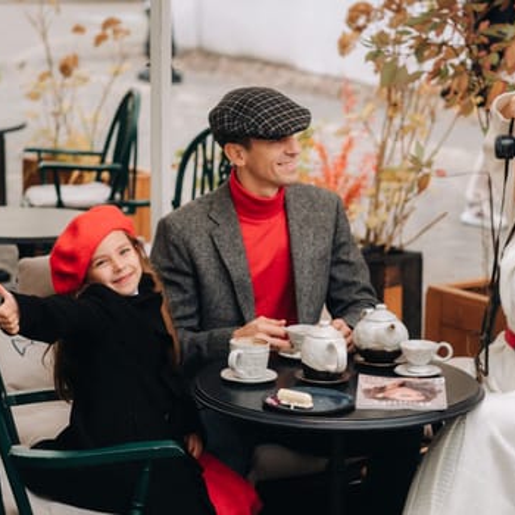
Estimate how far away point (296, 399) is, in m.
2.977
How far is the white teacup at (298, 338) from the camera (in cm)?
338.5
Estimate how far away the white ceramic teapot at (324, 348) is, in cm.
317.4
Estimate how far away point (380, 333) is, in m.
3.303
